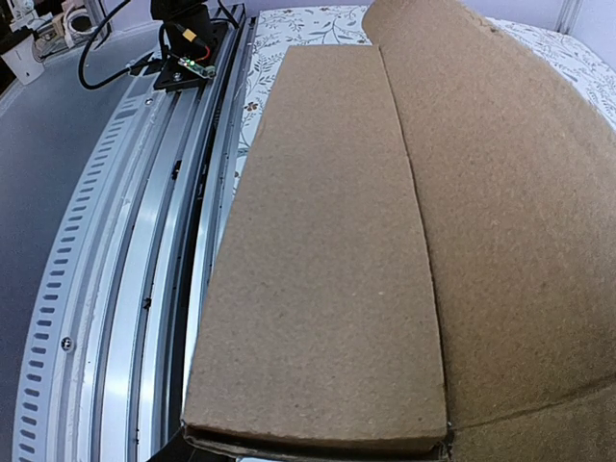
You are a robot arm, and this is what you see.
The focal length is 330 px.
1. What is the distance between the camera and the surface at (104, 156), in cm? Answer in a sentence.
The surface at (104, 156) is at a depth of 28.9 centimetres.
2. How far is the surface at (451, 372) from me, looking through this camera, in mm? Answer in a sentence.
The distance between the lens and the surface at (451, 372) is 54 millimetres.
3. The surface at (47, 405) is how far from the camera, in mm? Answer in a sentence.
Relative to the camera, the surface at (47, 405) sits at a depth of 156 millimetres.
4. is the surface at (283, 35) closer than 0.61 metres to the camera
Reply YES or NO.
YES
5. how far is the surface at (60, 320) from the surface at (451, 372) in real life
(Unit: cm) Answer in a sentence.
The direct distance between the surface at (451, 372) and the surface at (60, 320) works out to 26.0 centimetres.
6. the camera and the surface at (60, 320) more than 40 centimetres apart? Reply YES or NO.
NO
